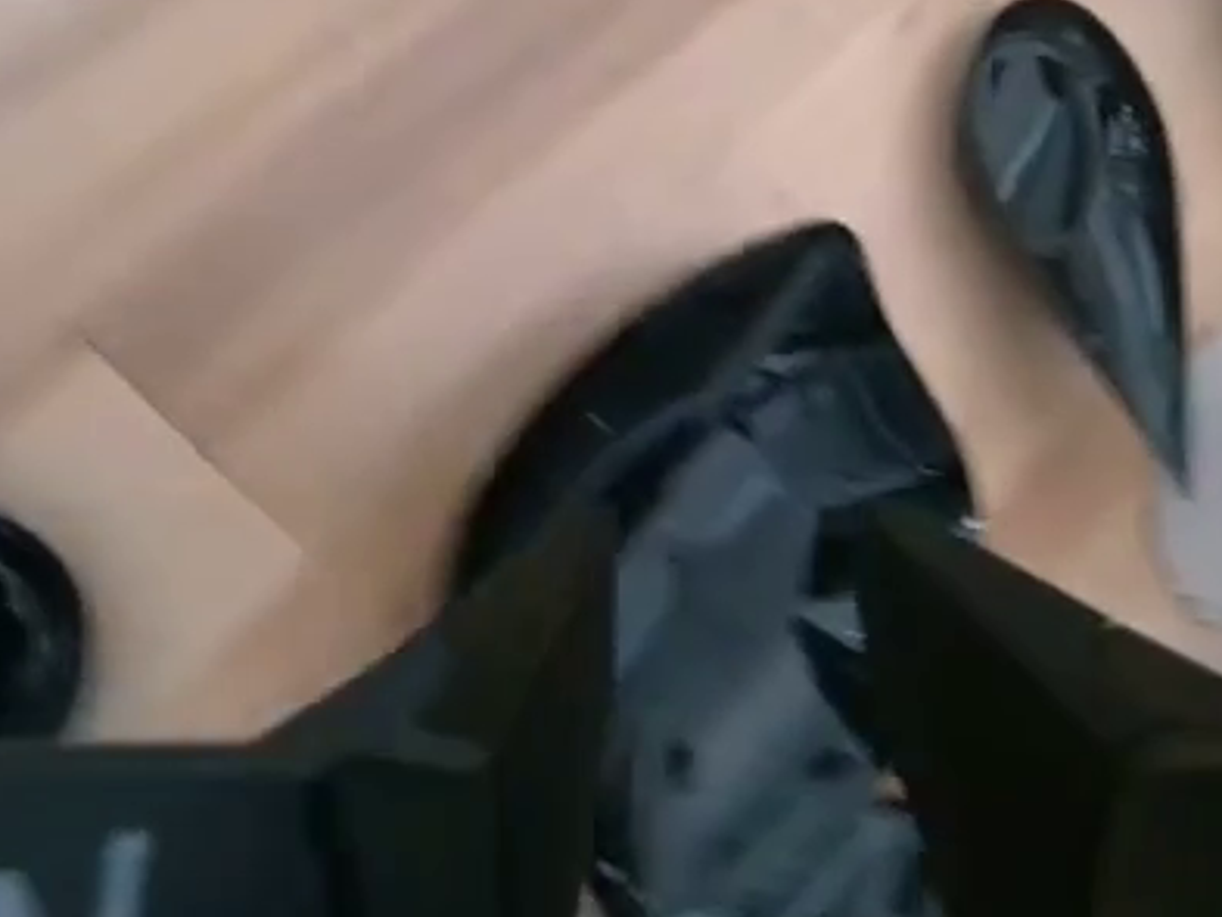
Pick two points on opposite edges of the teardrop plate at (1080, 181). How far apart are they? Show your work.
True span ≈ 7.8 cm
Edge pixels: (992, 18), (1186, 383)
Span in the image = √((1186 - 992)² + (383 - 18)²) = 413 px
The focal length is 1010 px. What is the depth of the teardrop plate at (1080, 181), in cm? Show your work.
Distance = focal length · true span / span in the image = 1010 · 7.8 / 413 = 19.1 cm
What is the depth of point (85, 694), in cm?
13.1
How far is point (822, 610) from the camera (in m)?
0.150
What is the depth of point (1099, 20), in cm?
19.8
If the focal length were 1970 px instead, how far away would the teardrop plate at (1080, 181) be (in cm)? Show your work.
Distance = focal length · true span / span in the image = 1970 · 7.8 / 413 = 37.2 cm
